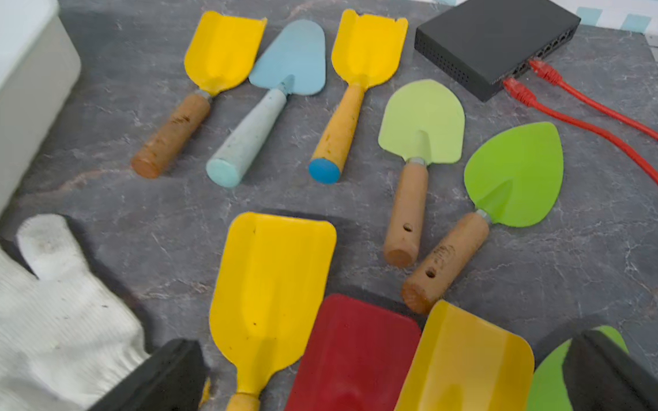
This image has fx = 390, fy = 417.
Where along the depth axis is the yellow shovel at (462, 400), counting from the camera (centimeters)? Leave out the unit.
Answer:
22.7
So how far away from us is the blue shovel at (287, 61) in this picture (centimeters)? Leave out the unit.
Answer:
38.4
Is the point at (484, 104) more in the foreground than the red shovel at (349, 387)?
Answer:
No
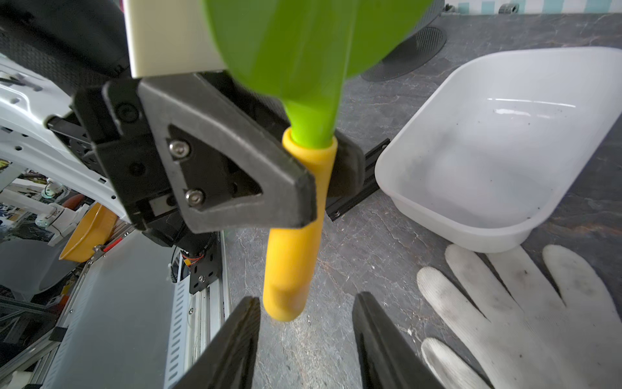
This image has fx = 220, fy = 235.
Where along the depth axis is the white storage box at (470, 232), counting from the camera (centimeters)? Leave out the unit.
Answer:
19.5
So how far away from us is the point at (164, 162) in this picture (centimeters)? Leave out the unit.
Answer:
9.9
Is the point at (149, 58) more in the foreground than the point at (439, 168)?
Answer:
Yes
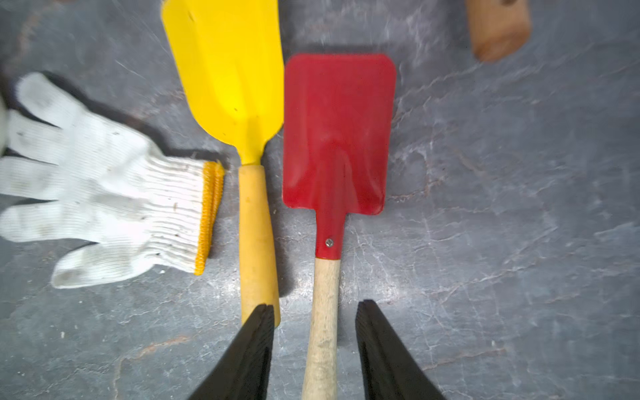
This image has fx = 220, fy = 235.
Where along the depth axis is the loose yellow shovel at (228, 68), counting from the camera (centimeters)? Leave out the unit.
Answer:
15.1
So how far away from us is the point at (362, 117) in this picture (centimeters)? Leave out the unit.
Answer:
13.9
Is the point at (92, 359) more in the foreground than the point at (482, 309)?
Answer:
No
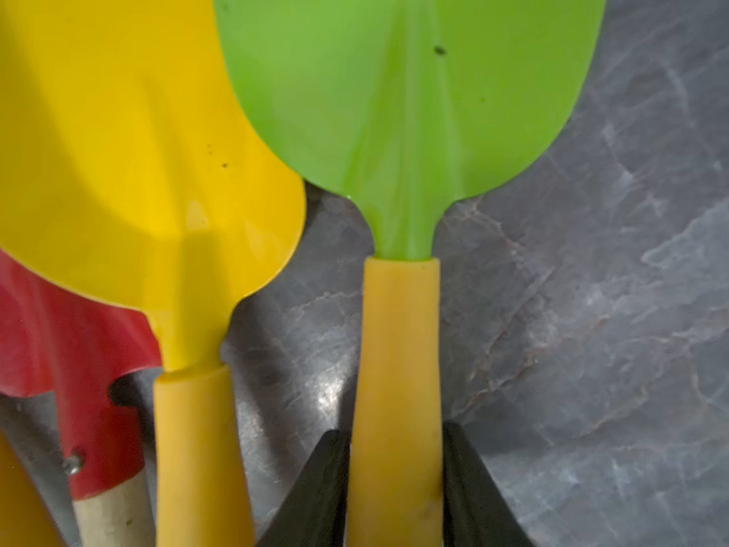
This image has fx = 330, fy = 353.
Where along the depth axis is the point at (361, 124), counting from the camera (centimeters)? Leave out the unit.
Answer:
7.1
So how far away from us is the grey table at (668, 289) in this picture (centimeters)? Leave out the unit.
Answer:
7.5
